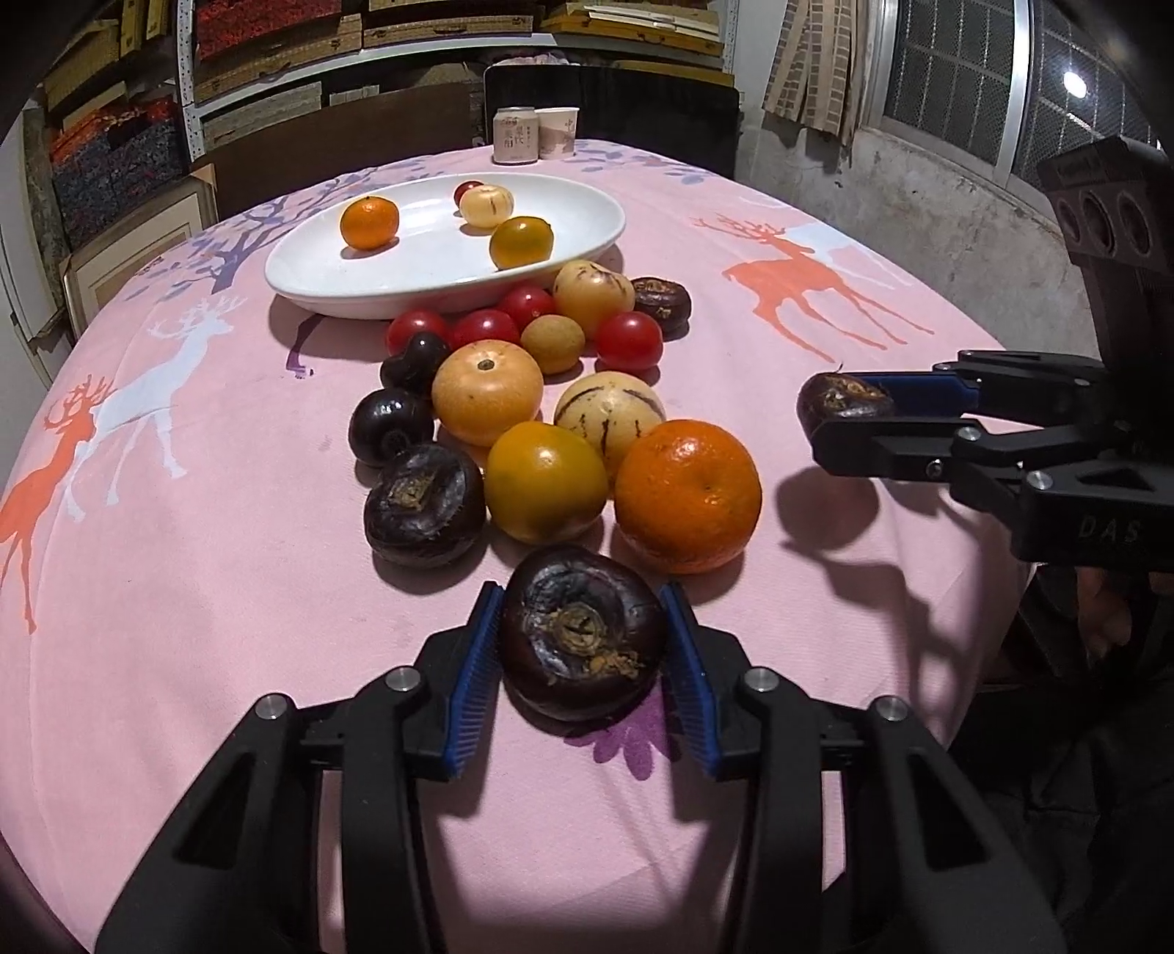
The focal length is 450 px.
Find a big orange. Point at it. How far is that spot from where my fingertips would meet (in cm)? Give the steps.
Where the fingertips would meet: at (579, 601), depth ≈ 13.1 cm
Big orange: at (687, 481), depth ≈ 11.8 cm
Forward = object depth − fingertip depth = 11.8 − 13.1 = -1.3 cm
Right of the fingertips ≈ 2.9 cm
Down from the fingertips ≈ -3.5 cm
Straight-line distance = √(forward² + right² + down²) = √((-1.3)² + 2.9² + (-3.5)²) = 4.7 cm
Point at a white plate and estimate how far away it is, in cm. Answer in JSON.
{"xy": [438, 266], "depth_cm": 26.5}
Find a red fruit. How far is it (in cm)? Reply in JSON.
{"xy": [486, 323], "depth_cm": 18.6}
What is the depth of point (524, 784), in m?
0.09
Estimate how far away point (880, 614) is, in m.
0.12
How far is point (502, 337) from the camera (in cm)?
18.7
